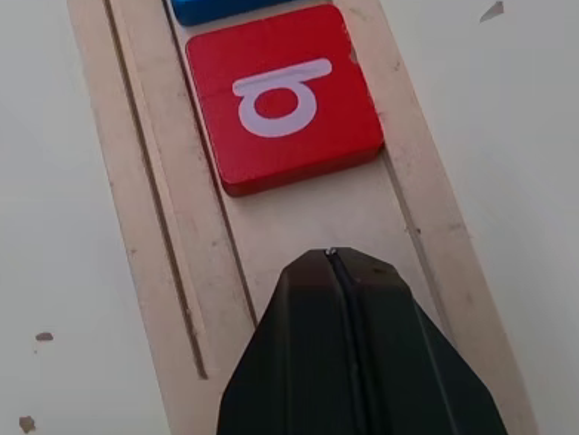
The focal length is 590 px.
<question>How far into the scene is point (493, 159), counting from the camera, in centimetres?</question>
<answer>Roughly 12.8 cm</answer>
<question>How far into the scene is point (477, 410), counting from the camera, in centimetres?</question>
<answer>Roughly 6.6 cm</answer>
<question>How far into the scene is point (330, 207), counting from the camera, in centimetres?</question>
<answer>Roughly 11.8 cm</answer>
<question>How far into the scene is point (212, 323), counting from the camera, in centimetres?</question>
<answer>Roughly 11.2 cm</answer>
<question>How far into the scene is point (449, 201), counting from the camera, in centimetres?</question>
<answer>Roughly 11.9 cm</answer>
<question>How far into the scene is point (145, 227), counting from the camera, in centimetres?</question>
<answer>Roughly 11.6 cm</answer>
